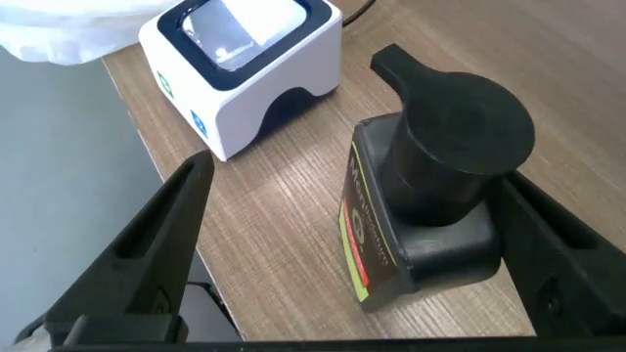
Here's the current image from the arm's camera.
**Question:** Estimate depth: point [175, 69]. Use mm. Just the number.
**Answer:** 198

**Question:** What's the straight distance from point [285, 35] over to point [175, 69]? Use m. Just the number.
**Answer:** 0.071

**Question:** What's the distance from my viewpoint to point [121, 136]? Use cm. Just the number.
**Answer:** 111.7

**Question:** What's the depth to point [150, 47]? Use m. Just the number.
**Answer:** 0.210

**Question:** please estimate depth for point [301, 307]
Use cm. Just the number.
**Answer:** 18.2

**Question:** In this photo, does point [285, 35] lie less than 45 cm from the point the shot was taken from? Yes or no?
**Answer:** yes

